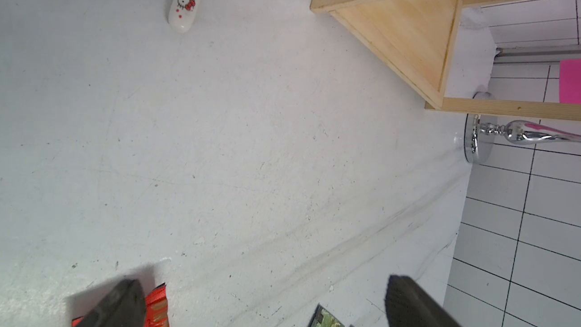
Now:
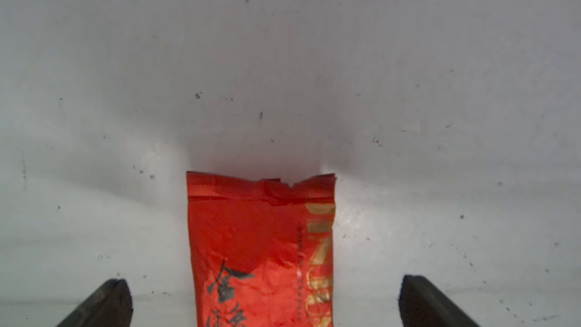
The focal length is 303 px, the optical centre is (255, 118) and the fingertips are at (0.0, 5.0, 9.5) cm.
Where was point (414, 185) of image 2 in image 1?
[205, 270]
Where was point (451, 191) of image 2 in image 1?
[222, 265]
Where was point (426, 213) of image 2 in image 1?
[213, 282]
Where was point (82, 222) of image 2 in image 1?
out of view
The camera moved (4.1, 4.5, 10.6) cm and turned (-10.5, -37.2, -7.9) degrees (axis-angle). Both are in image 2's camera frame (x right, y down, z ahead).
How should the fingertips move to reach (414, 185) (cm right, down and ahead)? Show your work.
Match in image 1: (205, 270)
Lens distortion: small, but non-square pixels can throw off triangulation
Estimated depth ≈ 12.3 cm
Right of the camera ≈ 6.4 cm
Down from the camera ≈ 2.5 cm
From the fingertips = (right, down, depth) - fingertips = (6.4, 2.5, 12.3) - (0.0, 5.0, 9.5) = (6.4, -2.5, 2.8) cm
Is that point where the fingertips would close? no
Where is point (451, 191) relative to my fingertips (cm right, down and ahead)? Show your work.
Match in image 1: (222, 265)
Lens distortion: small, but non-square pixels can throw off triangulation
Estimated depth ≈ 12.4 cm
Right of the camera ≈ 8.0 cm
Down from the camera ≈ 2.8 cm
From the fingertips = (right, down, depth) - fingertips = (8.0, 2.8, 12.4) - (0.0, 5.0, 9.5) = (8.0, -2.2, 2.9) cm
Is that point where the fingertips would close? no
